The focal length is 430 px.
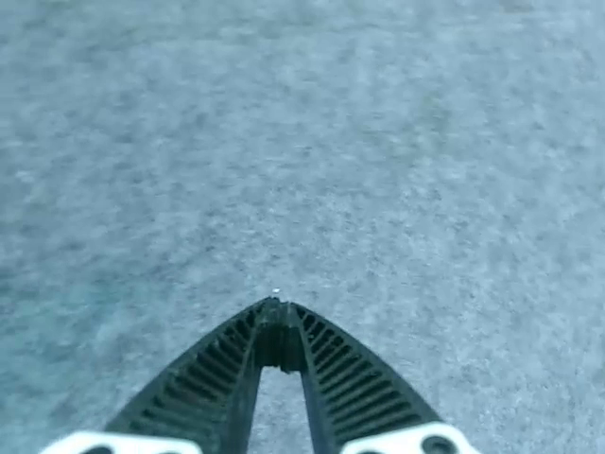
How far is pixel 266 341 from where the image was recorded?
11.4 centimetres

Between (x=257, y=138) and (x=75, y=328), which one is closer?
(x=75, y=328)

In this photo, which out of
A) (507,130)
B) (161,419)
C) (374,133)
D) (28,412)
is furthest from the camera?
(507,130)

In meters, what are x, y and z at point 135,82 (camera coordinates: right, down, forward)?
(-0.074, -0.061, 0.179)

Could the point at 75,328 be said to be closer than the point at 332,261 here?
Yes

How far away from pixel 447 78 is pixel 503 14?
0.057 m

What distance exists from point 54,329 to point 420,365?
153 mm

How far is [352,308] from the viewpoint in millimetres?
192

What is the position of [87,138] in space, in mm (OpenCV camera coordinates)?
(-90, -36, 171)

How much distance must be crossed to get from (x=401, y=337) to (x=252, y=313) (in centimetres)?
10.2

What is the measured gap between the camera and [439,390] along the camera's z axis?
0.198 metres

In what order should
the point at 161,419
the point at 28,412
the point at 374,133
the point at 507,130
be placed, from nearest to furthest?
1. the point at 161,419
2. the point at 28,412
3. the point at 374,133
4. the point at 507,130

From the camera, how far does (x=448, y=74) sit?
0.222 metres

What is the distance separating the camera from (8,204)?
16.0 cm

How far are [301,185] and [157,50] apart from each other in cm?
8.4

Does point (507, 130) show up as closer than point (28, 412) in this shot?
No

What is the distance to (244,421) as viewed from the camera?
94 millimetres

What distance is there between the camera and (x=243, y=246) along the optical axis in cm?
18.2

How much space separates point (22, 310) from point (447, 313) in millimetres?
178

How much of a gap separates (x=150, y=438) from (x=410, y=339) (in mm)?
144

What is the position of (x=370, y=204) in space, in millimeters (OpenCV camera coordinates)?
(27, -11, 201)

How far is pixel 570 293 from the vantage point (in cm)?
22.5

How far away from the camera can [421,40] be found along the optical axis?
220 millimetres
